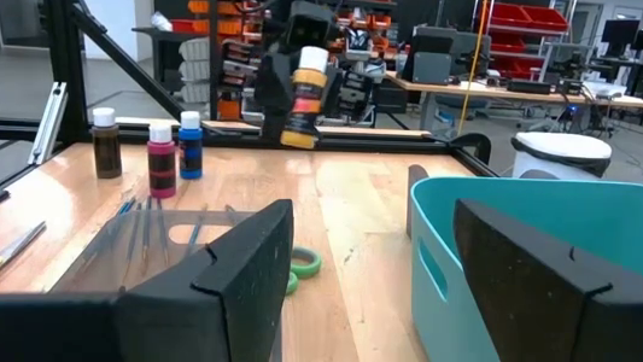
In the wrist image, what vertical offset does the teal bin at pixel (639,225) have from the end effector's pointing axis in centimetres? Down: 14.3 cm.
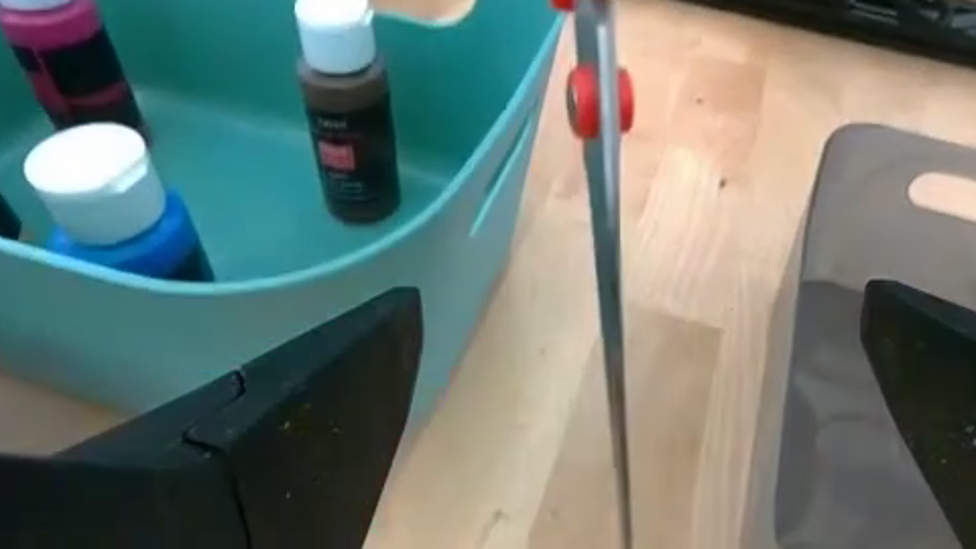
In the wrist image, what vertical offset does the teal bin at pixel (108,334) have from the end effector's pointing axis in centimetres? Down: 2.7 cm.
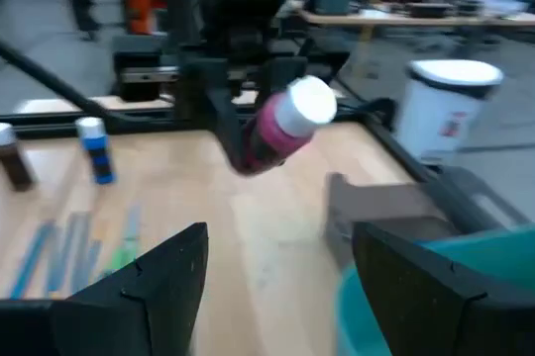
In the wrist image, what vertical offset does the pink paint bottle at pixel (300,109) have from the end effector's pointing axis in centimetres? Up: 3.3 cm.
